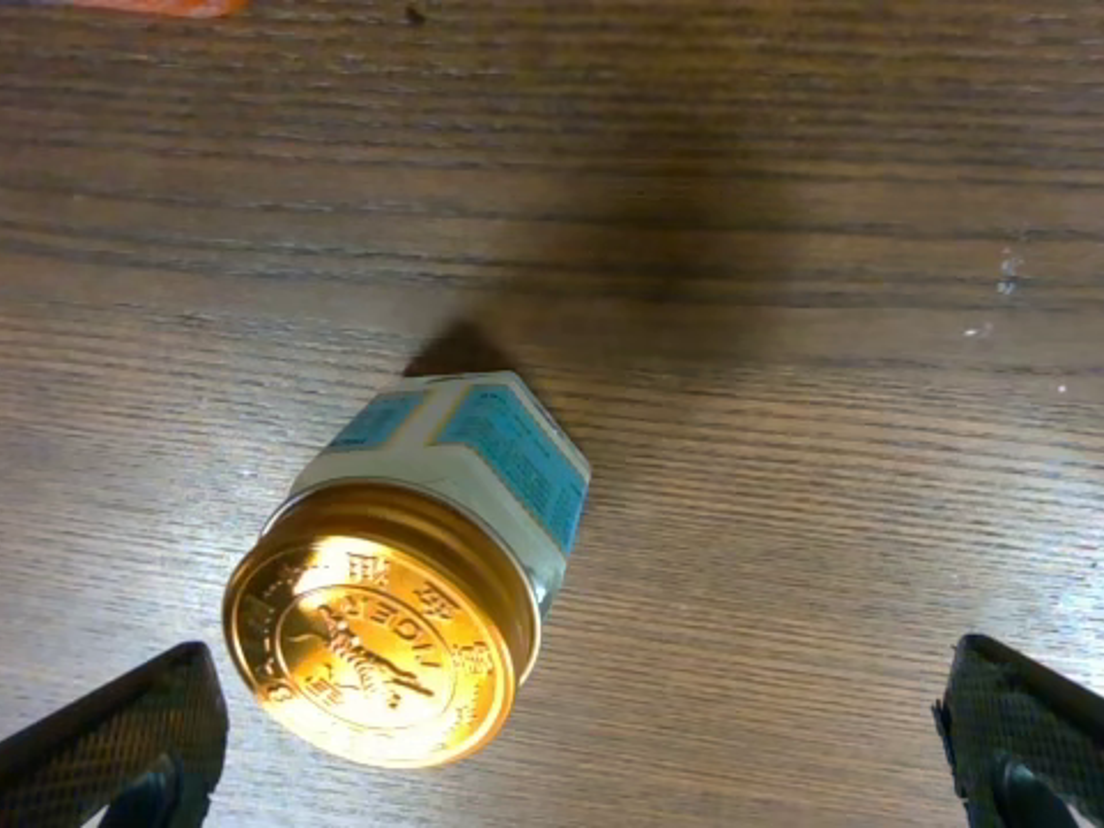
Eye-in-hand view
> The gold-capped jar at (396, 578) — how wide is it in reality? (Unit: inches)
1.5 in
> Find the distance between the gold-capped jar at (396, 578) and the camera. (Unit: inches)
It's roughly 3.5 in from the lens.
